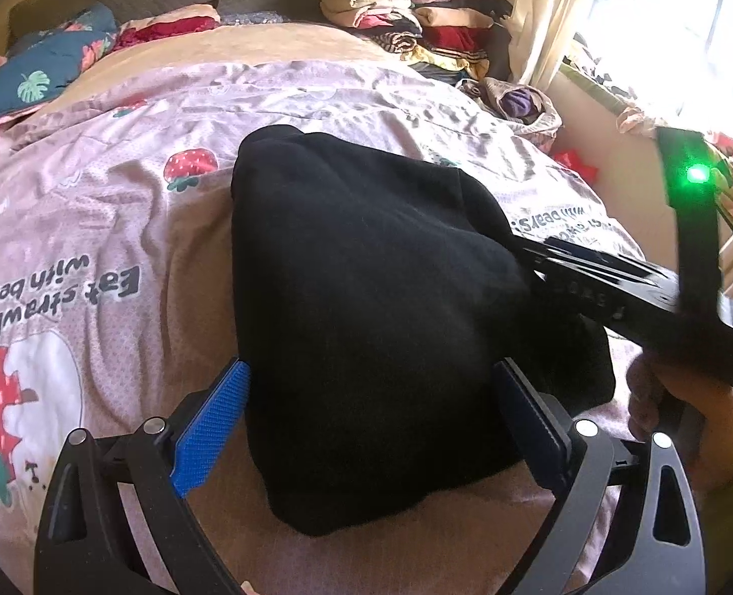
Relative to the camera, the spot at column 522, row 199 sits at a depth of 31.9 centimeters.
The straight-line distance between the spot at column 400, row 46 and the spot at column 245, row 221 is 146.5 centimeters.
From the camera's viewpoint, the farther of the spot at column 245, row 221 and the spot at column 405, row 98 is the spot at column 405, row 98.
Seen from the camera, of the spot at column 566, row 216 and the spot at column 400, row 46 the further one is the spot at column 400, row 46.
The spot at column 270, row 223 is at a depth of 14.5 centimeters.
